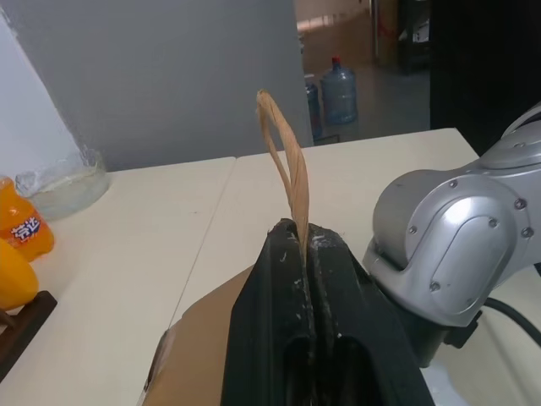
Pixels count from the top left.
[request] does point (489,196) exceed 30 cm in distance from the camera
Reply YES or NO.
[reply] NO
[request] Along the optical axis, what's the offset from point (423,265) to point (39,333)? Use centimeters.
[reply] approx. 20.9 cm
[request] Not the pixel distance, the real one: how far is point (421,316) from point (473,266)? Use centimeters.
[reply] approx. 3.4 cm
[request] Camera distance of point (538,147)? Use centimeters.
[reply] approx. 16.0 cm
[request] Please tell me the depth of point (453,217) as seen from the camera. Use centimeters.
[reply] approx. 15.1 cm
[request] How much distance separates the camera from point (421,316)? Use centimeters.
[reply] approx. 16.1 cm
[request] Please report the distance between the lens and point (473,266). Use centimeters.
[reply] approx. 15.4 cm
